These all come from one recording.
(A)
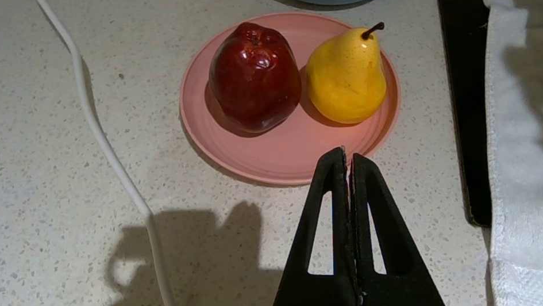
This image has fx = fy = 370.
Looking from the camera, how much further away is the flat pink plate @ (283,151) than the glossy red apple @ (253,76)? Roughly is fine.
The front-to-back separation from the glossy red apple @ (253,76) back to the flat pink plate @ (283,151) is 5 cm.
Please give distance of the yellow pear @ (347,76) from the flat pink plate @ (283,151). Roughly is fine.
The yellow pear @ (347,76) and the flat pink plate @ (283,151) are 8 cm apart.
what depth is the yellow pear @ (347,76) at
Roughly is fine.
The yellow pear @ (347,76) lies at roughly 29 cm from the camera.
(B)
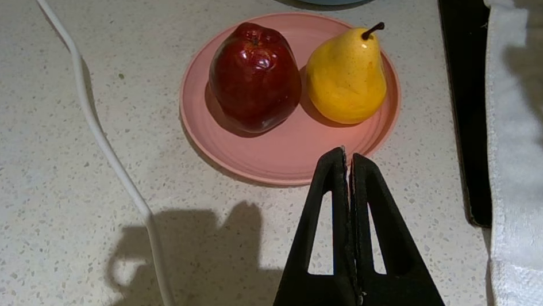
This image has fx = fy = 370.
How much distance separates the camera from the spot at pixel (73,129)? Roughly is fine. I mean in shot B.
Looking through the camera, the spot at pixel (73,129) is about 35 cm away.
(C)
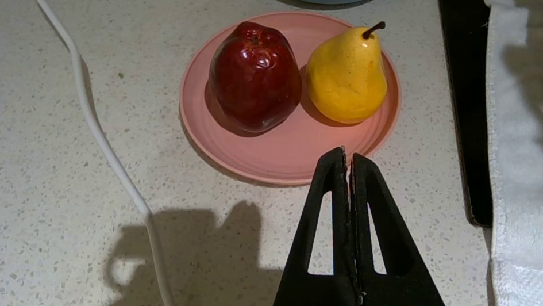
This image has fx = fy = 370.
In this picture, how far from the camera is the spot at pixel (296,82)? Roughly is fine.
The depth at the spot at pixel (296,82) is 30 cm.
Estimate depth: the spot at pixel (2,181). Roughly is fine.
The spot at pixel (2,181) is at a depth of 33 cm.
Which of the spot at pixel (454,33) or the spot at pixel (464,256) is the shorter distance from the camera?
Between the spot at pixel (454,33) and the spot at pixel (464,256), the one more in the foreground is the spot at pixel (464,256).
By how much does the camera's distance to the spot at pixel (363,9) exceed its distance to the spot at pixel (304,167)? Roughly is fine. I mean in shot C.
The camera's distance to the spot at pixel (363,9) is greater than its distance to the spot at pixel (304,167) by 11 cm.
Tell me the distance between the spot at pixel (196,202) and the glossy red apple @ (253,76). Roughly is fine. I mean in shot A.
Measured point to point, the spot at pixel (196,202) and the glossy red apple @ (253,76) are 11 cm apart.
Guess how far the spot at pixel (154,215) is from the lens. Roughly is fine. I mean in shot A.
Along the camera's viewing axis, the spot at pixel (154,215) is 31 cm out.
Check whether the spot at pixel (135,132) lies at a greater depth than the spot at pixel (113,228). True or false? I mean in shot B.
True
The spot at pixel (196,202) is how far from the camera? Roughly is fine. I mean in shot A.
The spot at pixel (196,202) appears at a camera distance of 31 cm.
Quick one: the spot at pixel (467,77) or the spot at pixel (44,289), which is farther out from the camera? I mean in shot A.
Measured from the camera, the farther of the spot at pixel (44,289) and the spot at pixel (467,77) is the spot at pixel (467,77).
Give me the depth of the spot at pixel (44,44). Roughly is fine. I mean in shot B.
The spot at pixel (44,44) appears at a camera distance of 41 cm.
